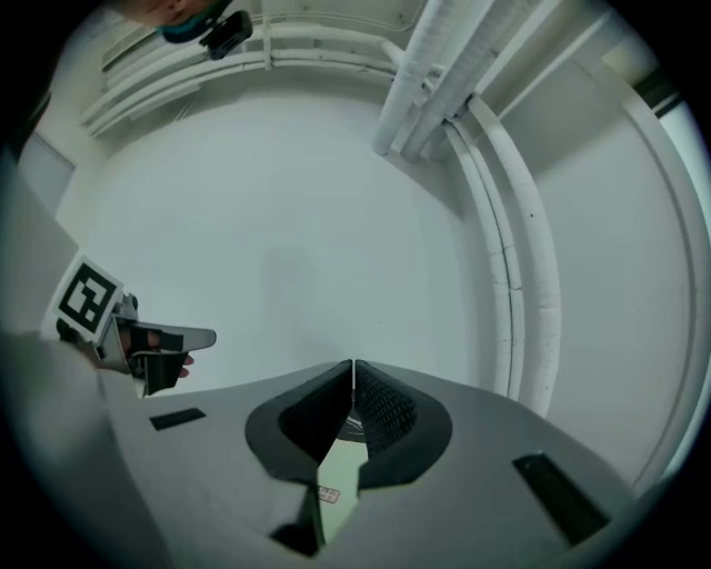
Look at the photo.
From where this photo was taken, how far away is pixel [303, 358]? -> About 63 cm
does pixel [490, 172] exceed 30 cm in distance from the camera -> Yes
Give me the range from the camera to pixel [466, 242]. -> About 89 cm
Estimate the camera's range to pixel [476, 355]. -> About 81 cm
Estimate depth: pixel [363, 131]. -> About 86 cm
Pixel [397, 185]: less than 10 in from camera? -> No
